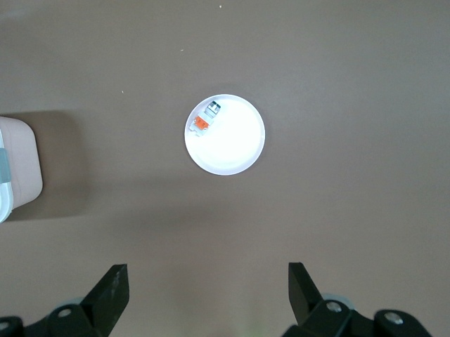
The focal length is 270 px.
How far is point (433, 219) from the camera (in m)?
0.67
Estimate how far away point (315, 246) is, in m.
0.67
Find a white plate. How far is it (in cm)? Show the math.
Position in the image: (230, 147)
Edges: (224, 94), (224, 175)
Apparent size = 175 - 94 = 81 px
True size: about 18.5 cm
Depth = focal length * true size / apparent size = 270 * 18.5 / 81 = 61.7 cm
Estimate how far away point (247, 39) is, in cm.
61.4
